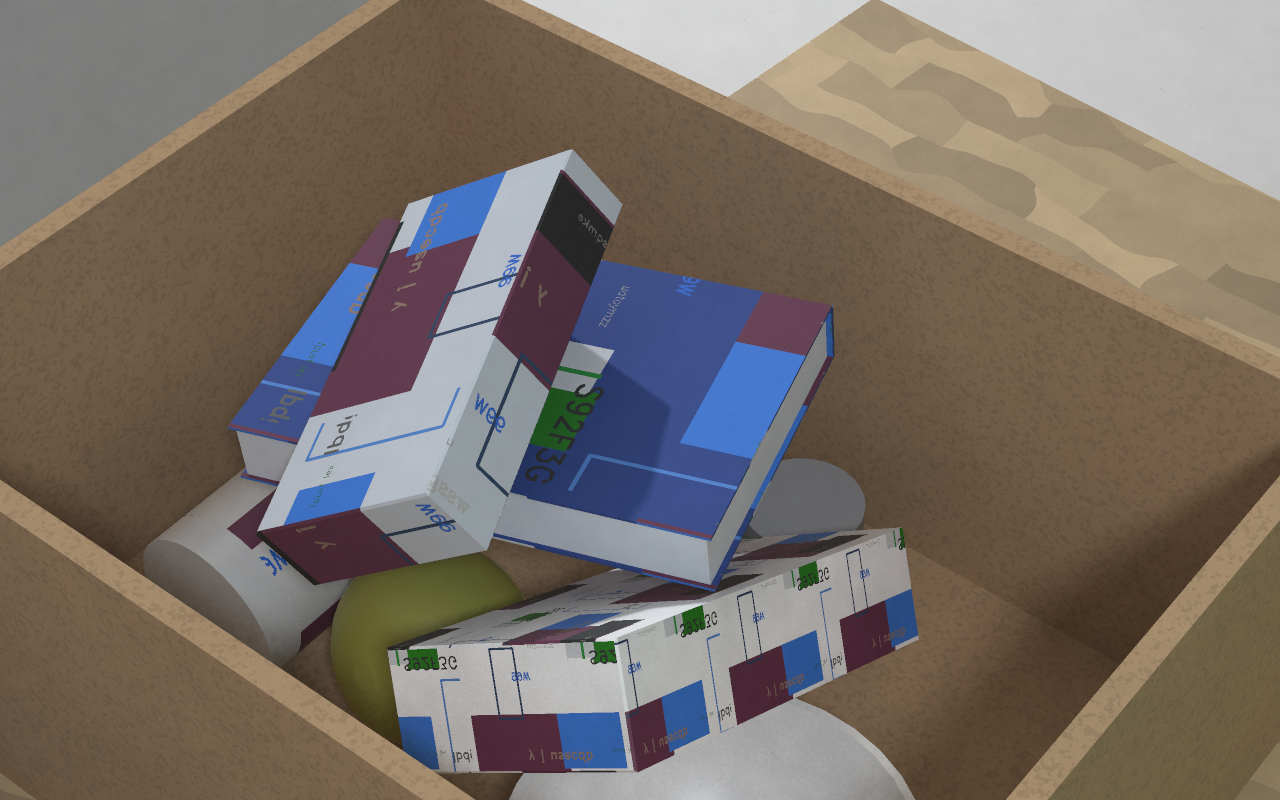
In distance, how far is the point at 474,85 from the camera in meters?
0.963

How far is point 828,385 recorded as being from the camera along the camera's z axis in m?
0.927

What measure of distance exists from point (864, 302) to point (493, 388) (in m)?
0.184

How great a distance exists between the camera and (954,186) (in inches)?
43.86

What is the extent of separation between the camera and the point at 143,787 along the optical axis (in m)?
0.795

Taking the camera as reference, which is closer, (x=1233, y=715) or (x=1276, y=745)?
(x=1233, y=715)

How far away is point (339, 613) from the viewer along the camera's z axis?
0.858 m

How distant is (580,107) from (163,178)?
0.162 m

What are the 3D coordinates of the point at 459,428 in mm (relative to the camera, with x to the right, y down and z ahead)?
(-55, 9, 742)

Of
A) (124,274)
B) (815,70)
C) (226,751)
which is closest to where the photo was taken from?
(226,751)

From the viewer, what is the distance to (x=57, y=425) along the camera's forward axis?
0.879 m

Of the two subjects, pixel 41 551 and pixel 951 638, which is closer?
pixel 41 551

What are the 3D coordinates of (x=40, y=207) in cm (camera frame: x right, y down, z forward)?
(-33.1, -10.6, 134.7)

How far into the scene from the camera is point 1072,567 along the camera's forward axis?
2.937 feet

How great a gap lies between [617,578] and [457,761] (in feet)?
0.371

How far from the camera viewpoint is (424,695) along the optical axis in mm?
755

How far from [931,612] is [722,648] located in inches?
7.47
